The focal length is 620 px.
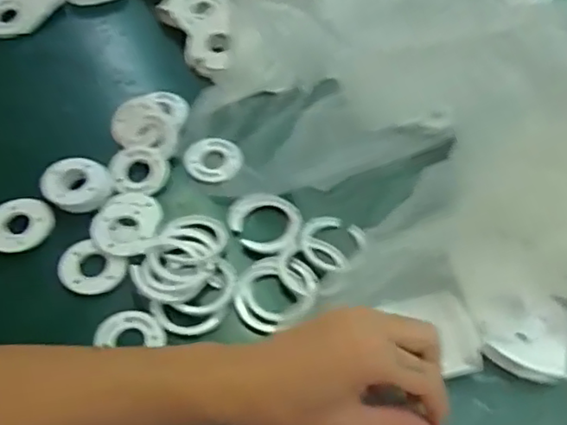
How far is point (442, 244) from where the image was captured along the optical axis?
42.1cm

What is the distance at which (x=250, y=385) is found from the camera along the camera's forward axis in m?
0.342

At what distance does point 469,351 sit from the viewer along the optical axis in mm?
406

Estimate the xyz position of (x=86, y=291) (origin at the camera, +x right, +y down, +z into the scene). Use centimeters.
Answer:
(-13.6, 5.5, 42.6)

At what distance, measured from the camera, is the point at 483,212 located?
415 mm

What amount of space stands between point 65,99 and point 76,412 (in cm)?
31.2

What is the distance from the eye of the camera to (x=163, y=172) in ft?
1.600

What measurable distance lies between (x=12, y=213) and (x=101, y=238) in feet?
0.224

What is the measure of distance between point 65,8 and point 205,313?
35.8 centimetres

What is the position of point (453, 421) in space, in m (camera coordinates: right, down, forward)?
(0.108, 0.133, 0.394)

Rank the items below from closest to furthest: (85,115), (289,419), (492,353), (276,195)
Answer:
(289,419) < (492,353) < (276,195) < (85,115)

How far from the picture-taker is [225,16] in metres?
0.564

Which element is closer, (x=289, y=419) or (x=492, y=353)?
(x=289, y=419)

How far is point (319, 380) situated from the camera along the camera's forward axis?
338mm

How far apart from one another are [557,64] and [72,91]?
40.9cm

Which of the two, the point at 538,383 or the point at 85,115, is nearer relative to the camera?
the point at 538,383

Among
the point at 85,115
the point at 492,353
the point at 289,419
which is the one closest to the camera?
the point at 289,419

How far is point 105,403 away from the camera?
1.110 ft

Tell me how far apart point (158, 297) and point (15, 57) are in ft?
0.960

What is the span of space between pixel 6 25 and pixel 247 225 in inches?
12.26

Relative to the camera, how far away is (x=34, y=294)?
16.76 inches

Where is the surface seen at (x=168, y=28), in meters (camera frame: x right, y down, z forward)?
(-0.109, -0.175, 0.590)

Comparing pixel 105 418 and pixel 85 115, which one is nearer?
pixel 105 418
